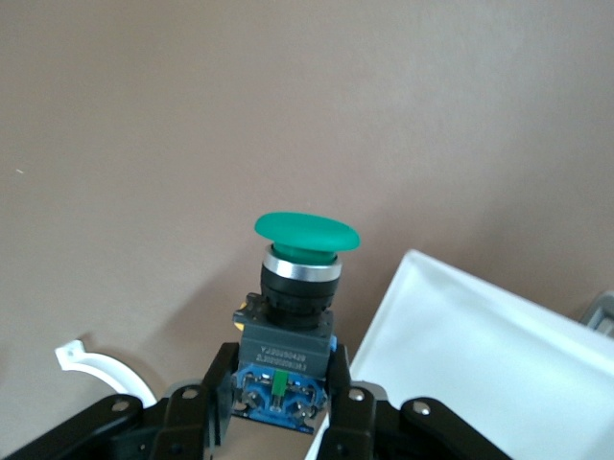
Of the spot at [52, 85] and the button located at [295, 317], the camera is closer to the button located at [295, 317].
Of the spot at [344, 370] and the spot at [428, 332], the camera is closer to the spot at [344, 370].
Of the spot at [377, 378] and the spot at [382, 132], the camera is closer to the spot at [377, 378].
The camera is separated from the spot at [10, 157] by 40.1cm.
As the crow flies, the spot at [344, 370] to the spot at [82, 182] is 36.4cm.
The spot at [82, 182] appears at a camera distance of 38.1cm.
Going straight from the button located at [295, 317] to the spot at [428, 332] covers 12.9cm.
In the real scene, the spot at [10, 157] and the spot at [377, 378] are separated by 44.1cm, point to point.
